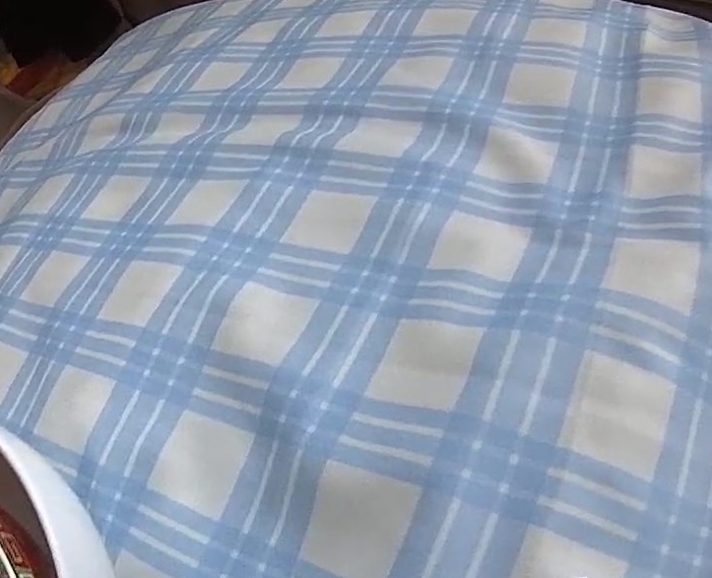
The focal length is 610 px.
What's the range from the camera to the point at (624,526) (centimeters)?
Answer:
Approximately 13.4 cm.
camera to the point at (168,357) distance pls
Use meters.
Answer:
It's roughly 0.199 m from the lens.
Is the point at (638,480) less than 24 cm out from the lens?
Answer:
Yes.
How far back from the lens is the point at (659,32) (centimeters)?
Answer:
About 26.3 cm.
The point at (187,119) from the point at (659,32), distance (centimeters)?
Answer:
Just about 24.6 cm.
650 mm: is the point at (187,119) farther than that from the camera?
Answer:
No.
